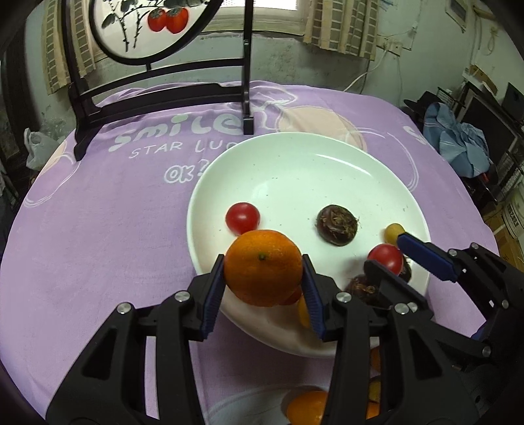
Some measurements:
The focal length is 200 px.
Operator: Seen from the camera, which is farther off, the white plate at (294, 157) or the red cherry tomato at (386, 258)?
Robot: the white plate
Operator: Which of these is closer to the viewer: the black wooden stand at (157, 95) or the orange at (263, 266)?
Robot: the orange
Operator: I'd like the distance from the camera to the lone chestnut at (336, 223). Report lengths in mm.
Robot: approximately 177 mm
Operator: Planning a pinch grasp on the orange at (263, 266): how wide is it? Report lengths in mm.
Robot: approximately 42 mm
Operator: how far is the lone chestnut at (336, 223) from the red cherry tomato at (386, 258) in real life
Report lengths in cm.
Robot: approximately 6.4 cm
